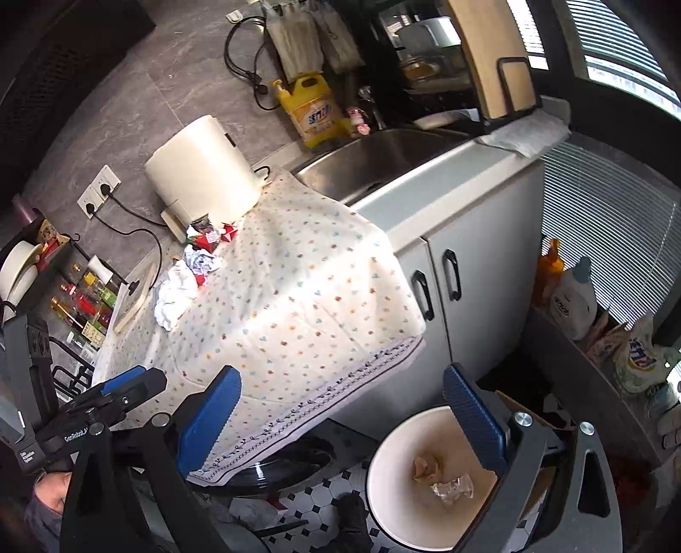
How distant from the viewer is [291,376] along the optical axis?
0.36 m

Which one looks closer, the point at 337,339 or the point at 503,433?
the point at 503,433

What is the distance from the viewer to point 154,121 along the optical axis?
486 mm

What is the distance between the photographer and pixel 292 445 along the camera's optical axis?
0.61 metres

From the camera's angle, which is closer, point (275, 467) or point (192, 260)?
point (192, 260)

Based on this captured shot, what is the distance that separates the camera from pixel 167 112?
1.605 ft

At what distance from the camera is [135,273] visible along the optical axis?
27.51 inches

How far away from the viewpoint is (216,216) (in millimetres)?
516

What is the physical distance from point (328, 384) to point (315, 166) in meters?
0.51

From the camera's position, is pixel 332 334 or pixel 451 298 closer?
pixel 332 334

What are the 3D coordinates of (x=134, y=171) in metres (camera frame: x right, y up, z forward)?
(-0.618, 0.361, 0.541)

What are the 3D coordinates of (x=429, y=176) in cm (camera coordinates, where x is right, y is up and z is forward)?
(13.1, 16.8, 34.1)

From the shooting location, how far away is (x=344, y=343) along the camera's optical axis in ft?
1.19

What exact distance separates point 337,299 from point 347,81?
0.68 m

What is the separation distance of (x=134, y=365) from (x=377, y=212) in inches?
20.42

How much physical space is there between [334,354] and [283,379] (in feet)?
0.27

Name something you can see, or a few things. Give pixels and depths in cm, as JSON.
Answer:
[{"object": "steel sink", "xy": [383, 166], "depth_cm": 64.2}, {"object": "cabinet doors", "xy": [447, 277], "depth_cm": 40.9}, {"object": "paper", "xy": [177, 294], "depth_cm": 39.4}]

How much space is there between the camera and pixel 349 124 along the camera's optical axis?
0.59 metres
